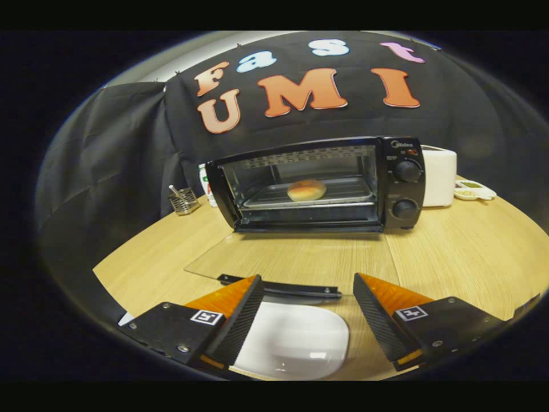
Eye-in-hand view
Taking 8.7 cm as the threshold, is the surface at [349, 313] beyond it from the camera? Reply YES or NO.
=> YES.
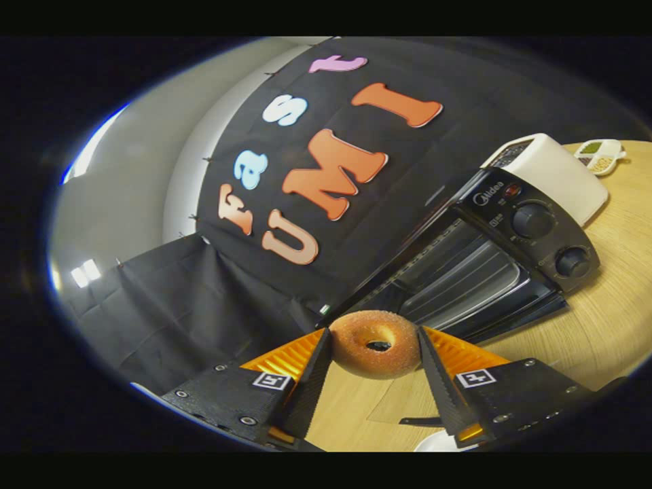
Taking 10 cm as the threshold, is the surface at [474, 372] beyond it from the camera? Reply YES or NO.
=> NO.
